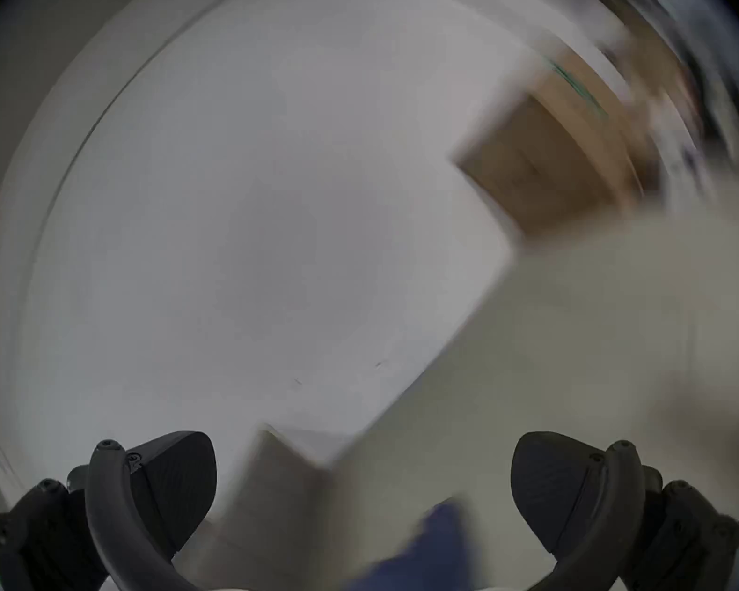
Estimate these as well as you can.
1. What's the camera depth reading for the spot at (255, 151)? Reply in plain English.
104.9 centimeters, roughly.
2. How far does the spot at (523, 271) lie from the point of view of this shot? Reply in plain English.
The spot at (523, 271) sits about 100.6 centimeters away.
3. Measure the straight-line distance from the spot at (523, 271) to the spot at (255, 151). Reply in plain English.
That's roughly 130.0 centimeters.
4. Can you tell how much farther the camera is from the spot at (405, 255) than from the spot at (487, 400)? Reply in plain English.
46.7 centimeters farther.
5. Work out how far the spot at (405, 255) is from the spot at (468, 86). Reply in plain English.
About 108.6 centimeters.
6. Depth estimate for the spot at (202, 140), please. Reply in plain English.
101.7 centimeters, roughly.
